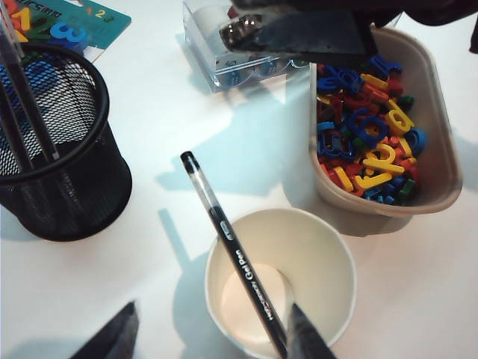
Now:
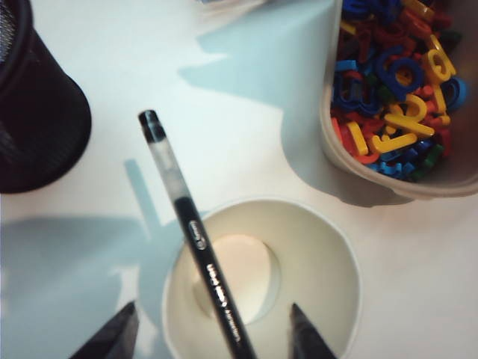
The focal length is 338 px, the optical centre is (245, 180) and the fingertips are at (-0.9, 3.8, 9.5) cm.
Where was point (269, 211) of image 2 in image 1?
[278, 225]
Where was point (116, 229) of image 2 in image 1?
[152, 264]
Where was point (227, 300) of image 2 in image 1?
[252, 275]
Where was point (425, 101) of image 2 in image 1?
[393, 148]
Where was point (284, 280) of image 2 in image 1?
[298, 300]
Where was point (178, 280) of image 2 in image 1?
[212, 282]
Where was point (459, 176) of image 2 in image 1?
[430, 199]
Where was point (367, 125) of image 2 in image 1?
[349, 167]
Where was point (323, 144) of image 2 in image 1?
[317, 185]
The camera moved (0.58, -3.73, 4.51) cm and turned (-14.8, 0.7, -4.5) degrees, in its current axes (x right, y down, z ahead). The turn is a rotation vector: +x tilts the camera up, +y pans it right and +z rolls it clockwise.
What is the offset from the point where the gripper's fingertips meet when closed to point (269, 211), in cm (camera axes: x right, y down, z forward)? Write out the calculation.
Match in image 1: (278, 225)
Lens distortion: small
With the camera's turn undone = (278, 225) rotated by (14.8, -0.7, 4.5) degrees = (274, 140)
Disparity in y = 140 - 211 = -71 px
Pixels from centre = 140 - 180 = -40 px
Depth = (focal length * move down - pixels from centre * move ahead) / disparity = (338 * (-3.73) - (-40) * 4.51) / (-71) = (-1260.74 - (-180.4)) / (-71) = -1080.34 / (-71) = 15.2 cm
Right of the camera = (x - centre x) * depth / focal length = (269 - 245) * 15.2 / 338 = 1.1 cm
Down from the camera = (y - centre y) * depth / focal length = (211 - 180) * 15.2 / 338 = 1.4 cm
Offset = (right, down, depth) - fingertips = (1.1, 1.4, 15.2) - (-0.9, 3.8, 9.5) = (2.0, -2.4, 5.7) cm
Between the fingers? no
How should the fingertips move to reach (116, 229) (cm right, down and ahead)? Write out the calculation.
Match in image 1: (152, 264)
Lens distortion: small
With the camera's turn undone = (152, 264) rotated by (14.8, -0.7, 4.5) degrees = (147, 168)
Disparity in y = 168 - 229 = -61 px
Pixels from centre = 168 - 180 = -12 px
Depth = (focal length * move down - pixels from centre * move ahead) / disparity = (338 * (-3.73) - (-12) * 4.51) / (-61) = (-1260.74 - (-54.12)) / (-61) = -1206.62 / (-61) = 19.8 cm
Right of the camera = (x - centre x) * depth / focal length = (116 - 245) * 19.8 / 338 = -7.6 cm
Down from the camera = (y - centre y) * depth / focal length = (229 - 180) * 19.8 / 338 = 2.9 cm
Offset = (right, down, depth) - fingertips = (-7.6, 2.9, 19.8) - (-0.9, 3.8, 9.5) = (-6.7, -0.9, 10.3) cm
Between the fingers? no
